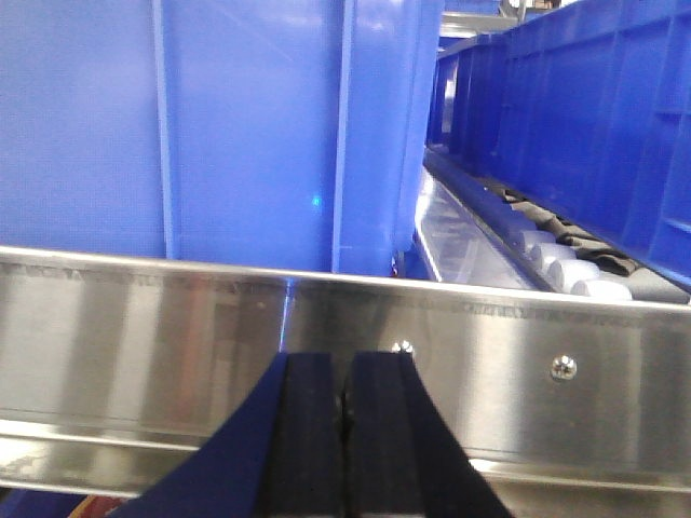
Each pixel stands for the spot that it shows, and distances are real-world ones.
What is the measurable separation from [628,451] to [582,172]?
234 mm

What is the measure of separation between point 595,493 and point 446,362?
8.2 centimetres

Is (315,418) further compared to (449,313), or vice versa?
(449,313)

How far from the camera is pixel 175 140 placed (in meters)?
0.21

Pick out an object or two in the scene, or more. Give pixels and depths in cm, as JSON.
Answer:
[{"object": "rail", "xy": [517, 357], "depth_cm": 20.5}, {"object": "crate wall", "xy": [217, 130], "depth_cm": 21.3}]

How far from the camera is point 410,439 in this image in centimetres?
8.2

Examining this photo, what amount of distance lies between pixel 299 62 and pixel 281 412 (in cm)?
14.8

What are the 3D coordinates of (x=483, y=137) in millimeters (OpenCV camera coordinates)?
(175, -113, 617)

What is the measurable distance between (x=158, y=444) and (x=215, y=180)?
111mm

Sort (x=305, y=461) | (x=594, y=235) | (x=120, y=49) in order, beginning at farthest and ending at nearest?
(x=594, y=235) → (x=120, y=49) → (x=305, y=461)

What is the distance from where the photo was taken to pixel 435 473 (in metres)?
0.07

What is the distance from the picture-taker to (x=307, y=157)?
0.715 ft

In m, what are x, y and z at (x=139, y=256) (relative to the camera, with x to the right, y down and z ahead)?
(-0.077, 0.008, 0.216)

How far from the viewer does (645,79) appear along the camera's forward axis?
30.8 cm

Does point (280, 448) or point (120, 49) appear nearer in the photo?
point (280, 448)

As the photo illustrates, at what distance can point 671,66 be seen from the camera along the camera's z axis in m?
0.28

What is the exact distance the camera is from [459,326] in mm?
207

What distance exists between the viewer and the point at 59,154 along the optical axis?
0.22 metres
